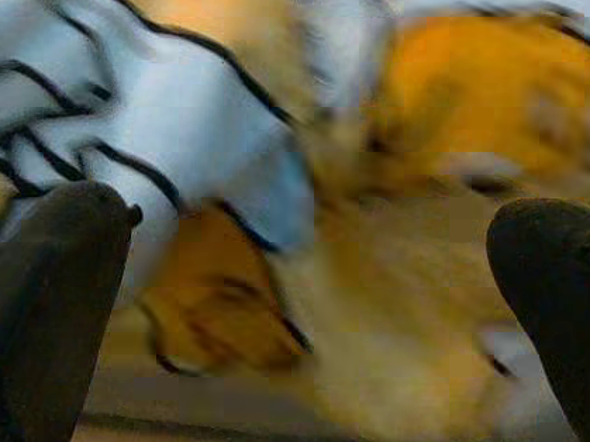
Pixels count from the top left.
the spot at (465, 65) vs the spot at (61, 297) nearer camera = spot at (61, 297)
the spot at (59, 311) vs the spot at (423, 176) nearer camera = spot at (59, 311)
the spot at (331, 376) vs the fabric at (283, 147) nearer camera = fabric at (283, 147)
